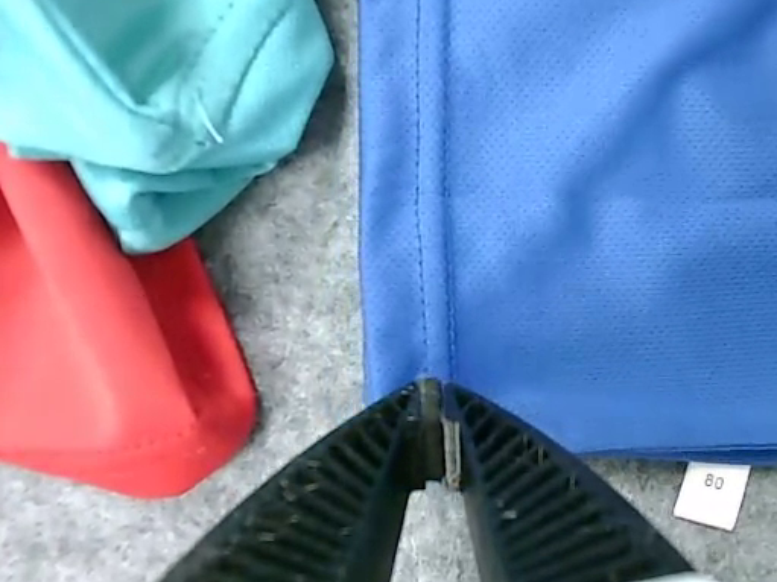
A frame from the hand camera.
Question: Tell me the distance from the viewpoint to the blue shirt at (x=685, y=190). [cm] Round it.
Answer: Around 15 centimeters

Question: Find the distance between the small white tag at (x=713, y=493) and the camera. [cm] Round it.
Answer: Around 15 centimeters

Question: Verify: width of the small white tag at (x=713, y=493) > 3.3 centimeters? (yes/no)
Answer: No

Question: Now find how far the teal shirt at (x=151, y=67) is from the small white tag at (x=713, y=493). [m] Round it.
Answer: Around 0.14 meters

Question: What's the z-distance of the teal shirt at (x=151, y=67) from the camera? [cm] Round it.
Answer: Around 12 centimeters

